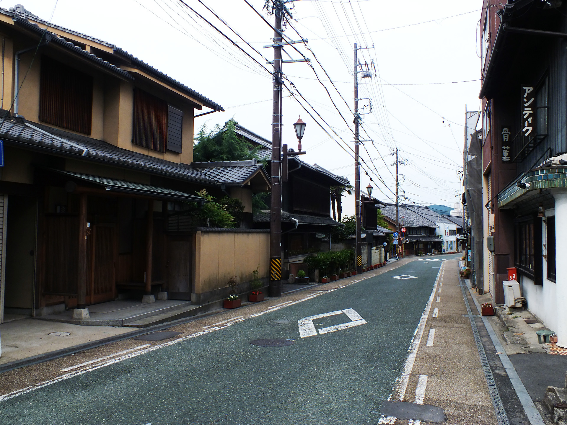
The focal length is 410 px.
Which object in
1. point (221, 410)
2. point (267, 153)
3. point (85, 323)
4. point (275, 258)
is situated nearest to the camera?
point (221, 410)

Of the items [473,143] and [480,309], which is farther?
[473,143]

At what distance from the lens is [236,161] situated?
18062mm

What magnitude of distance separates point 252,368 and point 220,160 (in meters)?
15.6

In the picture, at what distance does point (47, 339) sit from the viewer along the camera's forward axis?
843 centimetres

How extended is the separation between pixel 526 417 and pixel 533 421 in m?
0.15

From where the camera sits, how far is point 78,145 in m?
10.8

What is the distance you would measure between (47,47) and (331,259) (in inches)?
766

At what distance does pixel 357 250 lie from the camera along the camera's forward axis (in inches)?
1245

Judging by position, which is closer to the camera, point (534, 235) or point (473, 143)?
point (534, 235)

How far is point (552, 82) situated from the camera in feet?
29.9

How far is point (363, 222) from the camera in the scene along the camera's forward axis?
45.5m

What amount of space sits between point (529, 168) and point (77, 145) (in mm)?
12271

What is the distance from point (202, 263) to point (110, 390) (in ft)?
24.0

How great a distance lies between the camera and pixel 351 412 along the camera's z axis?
5043 millimetres

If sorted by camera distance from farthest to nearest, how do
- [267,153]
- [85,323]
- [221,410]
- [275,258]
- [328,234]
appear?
[328,234]
[267,153]
[275,258]
[85,323]
[221,410]

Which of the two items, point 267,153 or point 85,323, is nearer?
point 85,323

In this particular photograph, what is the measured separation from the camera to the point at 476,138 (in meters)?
19.8

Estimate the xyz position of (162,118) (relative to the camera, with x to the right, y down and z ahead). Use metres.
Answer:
(-4.71, -3.66, 15.96)

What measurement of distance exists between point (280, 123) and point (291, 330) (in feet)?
32.2

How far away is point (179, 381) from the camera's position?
20.0ft

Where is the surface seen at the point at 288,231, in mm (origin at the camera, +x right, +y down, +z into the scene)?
(260, 959, 20578)

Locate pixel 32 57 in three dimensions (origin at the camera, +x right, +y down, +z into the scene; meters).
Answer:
(-6.75, -4.17, 11.00)
